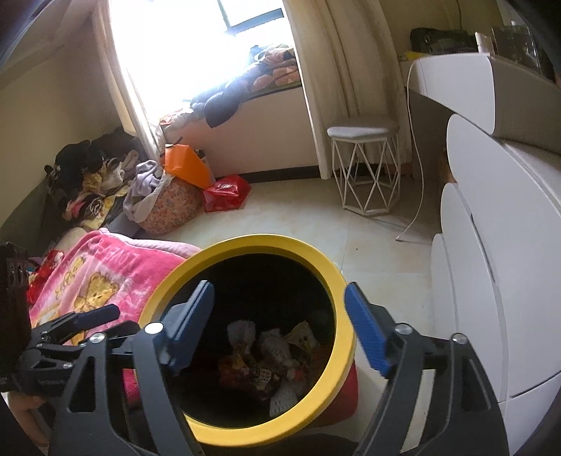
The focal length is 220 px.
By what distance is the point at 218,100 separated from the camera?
4.010 ft

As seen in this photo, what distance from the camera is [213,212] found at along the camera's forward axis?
153.2 cm

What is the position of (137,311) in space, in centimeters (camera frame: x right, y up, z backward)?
(-23.5, -13.4, -28.1)

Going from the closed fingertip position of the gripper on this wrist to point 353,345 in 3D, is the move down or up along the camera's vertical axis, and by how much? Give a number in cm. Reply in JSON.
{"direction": "down", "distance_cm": 5.9}

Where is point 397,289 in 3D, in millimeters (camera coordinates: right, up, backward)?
(437, -220, -685)

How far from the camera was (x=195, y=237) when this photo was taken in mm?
1353

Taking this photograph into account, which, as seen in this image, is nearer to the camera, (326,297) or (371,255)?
(326,297)

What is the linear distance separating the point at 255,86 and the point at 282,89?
175 millimetres

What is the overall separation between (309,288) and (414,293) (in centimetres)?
59.9

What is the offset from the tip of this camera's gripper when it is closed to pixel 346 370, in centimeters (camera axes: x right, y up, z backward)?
(5.3, -7.5, -0.8)

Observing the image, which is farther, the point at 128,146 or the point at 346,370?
the point at 128,146

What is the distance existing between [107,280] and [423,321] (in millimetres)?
926

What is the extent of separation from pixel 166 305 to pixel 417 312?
73.7 centimetres

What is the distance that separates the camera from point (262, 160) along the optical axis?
1.53 metres

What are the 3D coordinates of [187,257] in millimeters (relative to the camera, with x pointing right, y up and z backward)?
(-173, -52, -376)

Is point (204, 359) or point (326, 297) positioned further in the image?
point (204, 359)

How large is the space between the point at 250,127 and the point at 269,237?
1.31 meters

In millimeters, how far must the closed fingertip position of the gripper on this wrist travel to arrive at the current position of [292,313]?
258

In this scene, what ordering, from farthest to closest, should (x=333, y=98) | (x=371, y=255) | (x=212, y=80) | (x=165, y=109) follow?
(x=165, y=109), (x=212, y=80), (x=333, y=98), (x=371, y=255)

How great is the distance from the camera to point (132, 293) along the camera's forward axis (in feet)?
1.06

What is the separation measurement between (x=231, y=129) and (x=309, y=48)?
0.84 m

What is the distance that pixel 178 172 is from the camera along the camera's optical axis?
138.7cm

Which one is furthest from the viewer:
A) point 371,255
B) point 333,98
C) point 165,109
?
point 165,109

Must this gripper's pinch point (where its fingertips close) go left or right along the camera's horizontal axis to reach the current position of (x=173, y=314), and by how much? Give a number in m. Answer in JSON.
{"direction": "left", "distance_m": 0.049}

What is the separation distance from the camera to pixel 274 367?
32.9 cm

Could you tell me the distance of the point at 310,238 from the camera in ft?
3.43

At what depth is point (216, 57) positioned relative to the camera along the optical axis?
4.434ft
